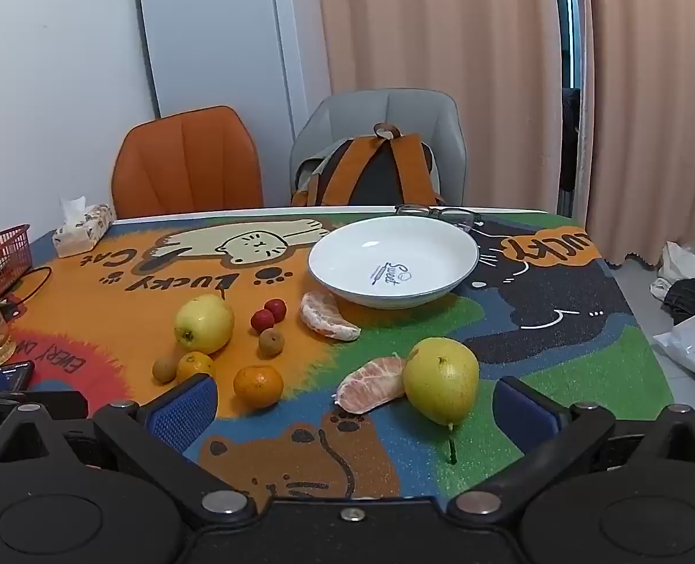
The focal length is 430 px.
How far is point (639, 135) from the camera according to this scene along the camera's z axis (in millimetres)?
1442

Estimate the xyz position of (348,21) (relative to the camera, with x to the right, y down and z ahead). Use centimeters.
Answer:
(0.1, -105.4, 151.9)

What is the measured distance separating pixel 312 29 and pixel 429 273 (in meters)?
1.233

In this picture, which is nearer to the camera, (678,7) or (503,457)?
(503,457)

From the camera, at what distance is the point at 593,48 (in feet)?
4.307

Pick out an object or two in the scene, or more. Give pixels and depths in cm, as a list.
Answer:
- white plate (340,251): 56.7 cm
- red basket (4,257): 68.1 cm

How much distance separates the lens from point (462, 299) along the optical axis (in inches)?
19.27

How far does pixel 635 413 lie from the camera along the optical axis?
1.003 feet

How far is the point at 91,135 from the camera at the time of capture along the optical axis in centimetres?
107.4

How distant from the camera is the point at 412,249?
1.896ft

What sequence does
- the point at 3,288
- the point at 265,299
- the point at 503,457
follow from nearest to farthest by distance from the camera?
the point at 503,457 < the point at 265,299 < the point at 3,288

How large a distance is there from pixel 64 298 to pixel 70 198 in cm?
59.1

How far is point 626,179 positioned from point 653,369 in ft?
5.272

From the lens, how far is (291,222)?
741 mm

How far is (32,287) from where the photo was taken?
645 millimetres

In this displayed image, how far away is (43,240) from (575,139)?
1.974 meters

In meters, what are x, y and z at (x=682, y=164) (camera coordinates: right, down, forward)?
(1.511, -0.523, 1.461)

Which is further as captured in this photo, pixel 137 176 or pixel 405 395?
pixel 137 176
